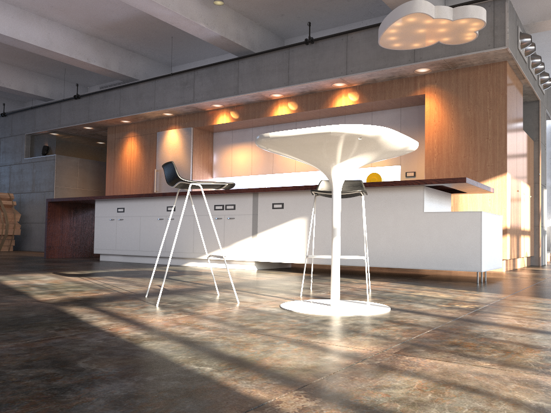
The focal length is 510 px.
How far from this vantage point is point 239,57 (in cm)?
833

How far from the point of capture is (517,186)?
6.98 metres

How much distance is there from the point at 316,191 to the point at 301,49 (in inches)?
193

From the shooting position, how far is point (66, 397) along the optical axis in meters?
1.23

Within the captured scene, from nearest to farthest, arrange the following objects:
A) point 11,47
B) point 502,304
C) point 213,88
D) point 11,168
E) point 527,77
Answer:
point 502,304 → point 527,77 → point 213,88 → point 11,47 → point 11,168

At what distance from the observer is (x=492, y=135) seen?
21.4 feet

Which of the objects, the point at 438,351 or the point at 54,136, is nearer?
the point at 438,351

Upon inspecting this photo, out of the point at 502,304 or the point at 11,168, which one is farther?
the point at 11,168

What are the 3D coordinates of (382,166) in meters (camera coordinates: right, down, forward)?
(1.69, -0.63, 7.99)

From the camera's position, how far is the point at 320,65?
24.8 ft

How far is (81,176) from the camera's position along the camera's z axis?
11.9 metres

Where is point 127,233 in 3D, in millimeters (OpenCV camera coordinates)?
(-2108, 388, 7350)

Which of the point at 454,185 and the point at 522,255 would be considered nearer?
the point at 454,185

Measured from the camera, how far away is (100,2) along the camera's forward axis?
26.3 feet

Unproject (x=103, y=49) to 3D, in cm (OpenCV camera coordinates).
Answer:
(-317, -290, 956)

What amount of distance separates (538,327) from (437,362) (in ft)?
3.10

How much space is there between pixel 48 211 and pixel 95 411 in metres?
7.93

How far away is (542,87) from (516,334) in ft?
24.9

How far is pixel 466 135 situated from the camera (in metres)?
6.72

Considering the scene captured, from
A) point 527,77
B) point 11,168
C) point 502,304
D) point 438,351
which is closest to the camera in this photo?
point 438,351

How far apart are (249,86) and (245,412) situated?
758 centimetres

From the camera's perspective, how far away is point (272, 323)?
230cm

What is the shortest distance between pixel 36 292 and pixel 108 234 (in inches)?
168
